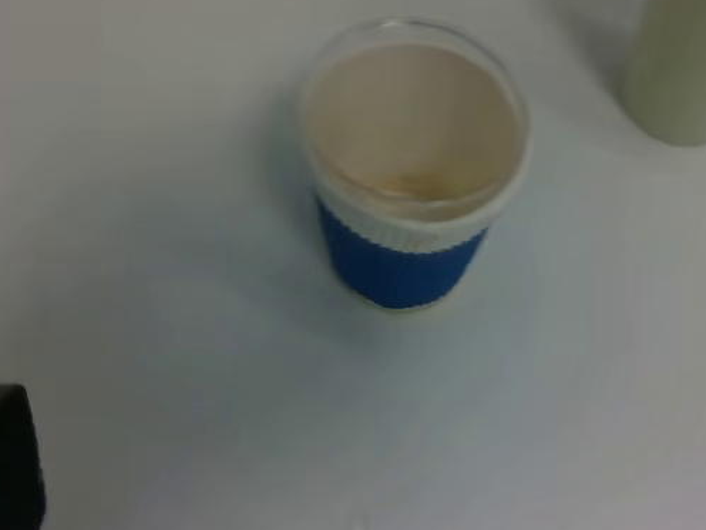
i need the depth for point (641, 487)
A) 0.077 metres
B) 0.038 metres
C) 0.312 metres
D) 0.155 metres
C
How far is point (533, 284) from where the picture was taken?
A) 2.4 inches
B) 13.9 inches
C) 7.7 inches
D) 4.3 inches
B
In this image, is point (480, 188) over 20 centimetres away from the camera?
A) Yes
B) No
A
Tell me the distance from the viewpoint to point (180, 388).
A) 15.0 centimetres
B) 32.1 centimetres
B
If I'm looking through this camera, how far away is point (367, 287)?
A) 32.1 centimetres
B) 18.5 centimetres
A
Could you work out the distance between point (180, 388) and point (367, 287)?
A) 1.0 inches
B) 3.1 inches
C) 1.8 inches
B
